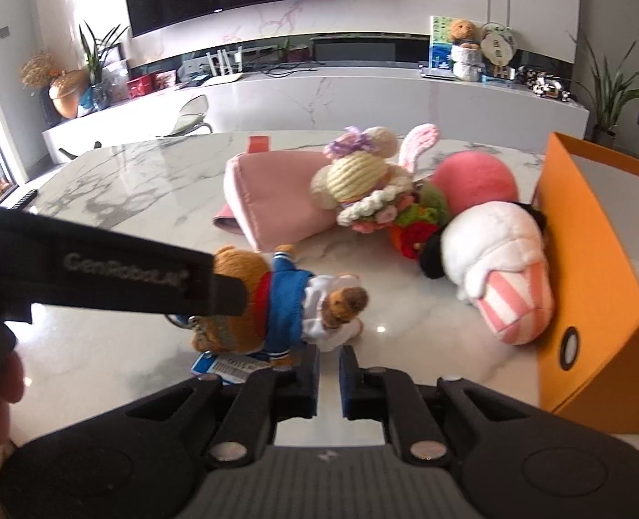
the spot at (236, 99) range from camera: 5 feet
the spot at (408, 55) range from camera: 5 feet
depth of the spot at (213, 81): 5 feet
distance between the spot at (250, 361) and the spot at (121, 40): 8 feet
